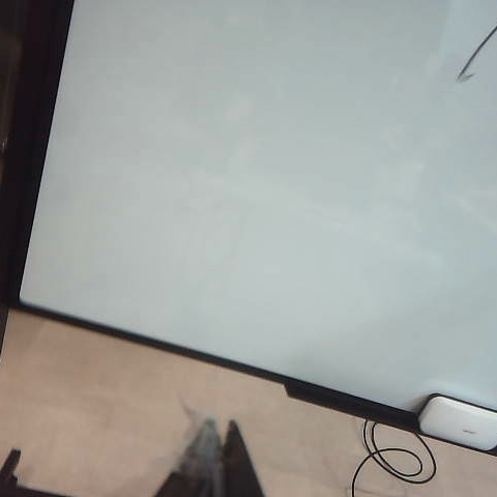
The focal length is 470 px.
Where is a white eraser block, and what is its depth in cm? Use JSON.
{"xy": [452, 419], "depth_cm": 67.3}
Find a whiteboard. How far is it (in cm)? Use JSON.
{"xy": [280, 192], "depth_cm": 56.0}
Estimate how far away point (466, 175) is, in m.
0.56
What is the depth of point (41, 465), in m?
1.16
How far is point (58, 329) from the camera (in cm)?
160.9
